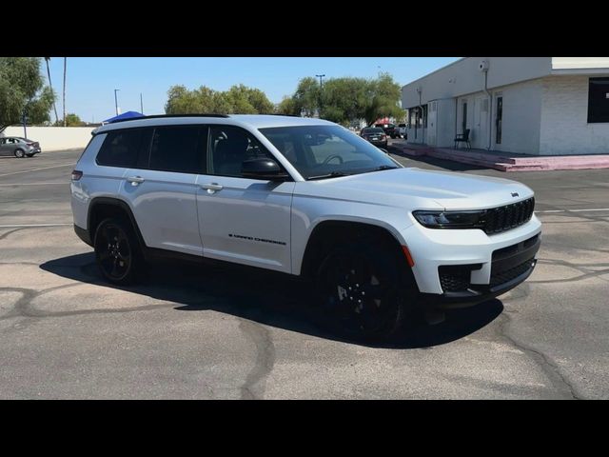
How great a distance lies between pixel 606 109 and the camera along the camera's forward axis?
2231 cm

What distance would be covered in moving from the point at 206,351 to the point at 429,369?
69.4 inches

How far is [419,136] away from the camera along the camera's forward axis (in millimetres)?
42750

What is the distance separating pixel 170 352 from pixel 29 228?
300 inches

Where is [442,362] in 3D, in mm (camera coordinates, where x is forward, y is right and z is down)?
(4309, 1039, 1010)

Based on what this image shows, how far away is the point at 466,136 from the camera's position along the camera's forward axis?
29188mm

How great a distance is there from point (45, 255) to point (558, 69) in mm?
19113

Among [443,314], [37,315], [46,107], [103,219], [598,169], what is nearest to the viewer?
[443,314]

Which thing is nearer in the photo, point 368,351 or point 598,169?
point 368,351

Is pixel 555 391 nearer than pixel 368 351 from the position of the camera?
Yes

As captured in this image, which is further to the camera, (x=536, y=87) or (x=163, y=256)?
(x=536, y=87)

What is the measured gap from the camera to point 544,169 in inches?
785

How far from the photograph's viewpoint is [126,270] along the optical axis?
21.4 ft

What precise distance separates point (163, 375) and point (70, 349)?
1066 millimetres

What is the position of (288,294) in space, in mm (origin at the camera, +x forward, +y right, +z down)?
(6062, -167, 703)

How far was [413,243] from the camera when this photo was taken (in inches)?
167

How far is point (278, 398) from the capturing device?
378cm

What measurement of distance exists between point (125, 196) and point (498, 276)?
4006 mm

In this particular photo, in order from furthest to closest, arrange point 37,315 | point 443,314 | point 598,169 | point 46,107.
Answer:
point 46,107
point 598,169
point 37,315
point 443,314

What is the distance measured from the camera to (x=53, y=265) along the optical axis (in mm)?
7848

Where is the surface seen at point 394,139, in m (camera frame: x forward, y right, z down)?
(63.41, 10.00, -9.89)

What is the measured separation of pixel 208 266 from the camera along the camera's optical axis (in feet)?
18.7

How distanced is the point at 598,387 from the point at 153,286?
15.2ft
